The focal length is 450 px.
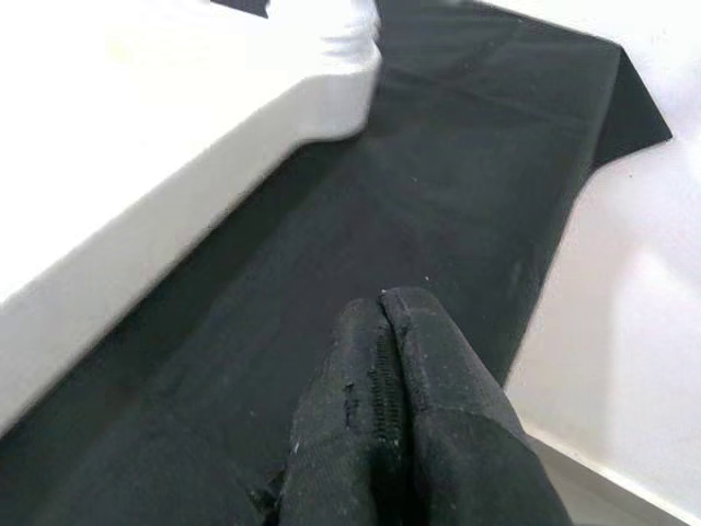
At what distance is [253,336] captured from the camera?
150 mm

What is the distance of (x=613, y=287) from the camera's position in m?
0.52

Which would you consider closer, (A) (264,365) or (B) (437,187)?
(A) (264,365)

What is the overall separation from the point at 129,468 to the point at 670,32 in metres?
0.48

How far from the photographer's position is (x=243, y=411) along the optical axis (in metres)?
0.13

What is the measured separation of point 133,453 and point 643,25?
0.47 metres

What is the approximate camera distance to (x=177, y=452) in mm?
127

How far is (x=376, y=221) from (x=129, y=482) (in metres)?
0.12

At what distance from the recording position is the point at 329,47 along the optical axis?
0.23 meters

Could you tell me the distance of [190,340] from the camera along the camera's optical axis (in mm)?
147

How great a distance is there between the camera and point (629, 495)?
0.72 m

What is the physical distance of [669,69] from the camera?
1.245 ft

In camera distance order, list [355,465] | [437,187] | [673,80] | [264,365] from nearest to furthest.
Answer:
[355,465]
[264,365]
[437,187]
[673,80]

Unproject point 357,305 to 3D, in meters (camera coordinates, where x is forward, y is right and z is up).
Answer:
(0.084, 0.001, -0.008)

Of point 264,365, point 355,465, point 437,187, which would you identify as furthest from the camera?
point 437,187

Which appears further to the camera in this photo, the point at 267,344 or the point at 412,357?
the point at 267,344

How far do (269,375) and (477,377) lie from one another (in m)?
0.09

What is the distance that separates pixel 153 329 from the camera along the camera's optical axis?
156mm

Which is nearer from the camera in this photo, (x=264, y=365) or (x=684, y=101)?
(x=264, y=365)

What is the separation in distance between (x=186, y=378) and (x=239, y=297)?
0.107ft

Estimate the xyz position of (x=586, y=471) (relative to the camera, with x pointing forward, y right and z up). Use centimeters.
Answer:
(73.5, 38.7, -34.9)

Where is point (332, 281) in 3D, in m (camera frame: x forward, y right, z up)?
(0.167, -0.008, -0.007)

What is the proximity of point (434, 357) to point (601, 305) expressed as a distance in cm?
55.7
